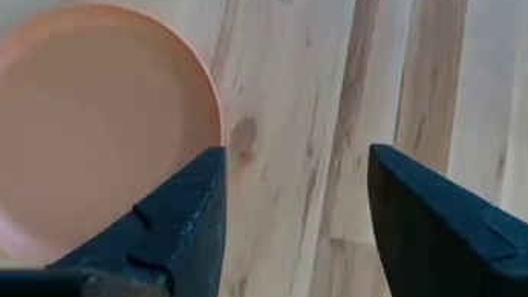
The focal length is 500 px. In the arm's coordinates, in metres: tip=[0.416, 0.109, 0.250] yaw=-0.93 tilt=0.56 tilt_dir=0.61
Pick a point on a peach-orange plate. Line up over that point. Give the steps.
Peach-orange plate: pixel (86, 110)
Going straight down, the gripper lands at: (259, 178)
Offset right in the picture: about -0.126 m
Offset up in the picture: about 0.047 m
Picture right, in the arm's axes = (cos(yaw), sin(yaw)) = (cos(-0.93), sin(-0.93)) = (0.598, -0.802)
Picture up, in the arm's axes = (-sin(yaw), cos(yaw)) = (0.802, 0.598)
Move = offset right * picture right + offset up * picture up = -0.126 * (0.598, -0.802) + 0.047 * (0.802, 0.598) = (-0.038, 0.129) m
New position = tip + move = (0.416, 0.109) + (-0.038, 0.129) = (0.378, 0.238) m
Length of the move = sqrt((-0.038)^2 + 0.129^2) = 0.134 m
Lined up before moving (within 0.02 m)? 0.134 >= 0.02, so no
